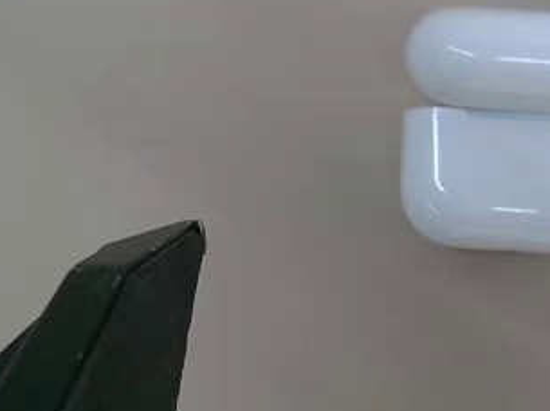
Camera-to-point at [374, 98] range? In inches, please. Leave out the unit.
6.2
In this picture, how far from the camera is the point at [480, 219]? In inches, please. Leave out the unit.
5.3
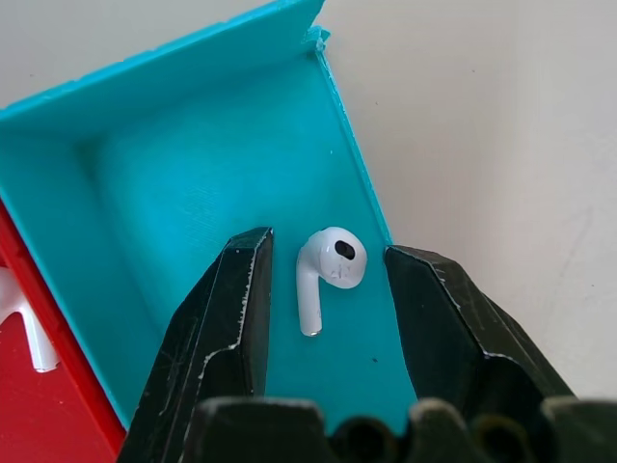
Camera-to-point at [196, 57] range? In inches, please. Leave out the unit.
3.2
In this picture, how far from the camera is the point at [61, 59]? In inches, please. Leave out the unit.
4.2
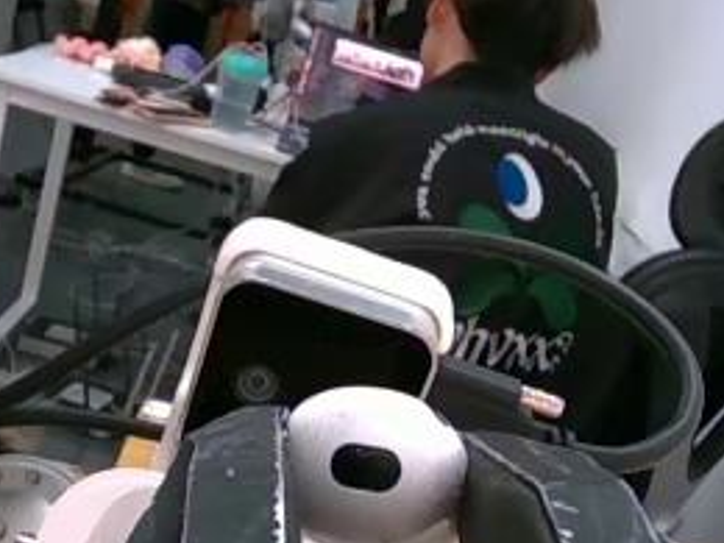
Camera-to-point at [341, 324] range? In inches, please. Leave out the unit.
7.3
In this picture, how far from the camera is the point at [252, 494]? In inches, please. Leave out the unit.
3.1
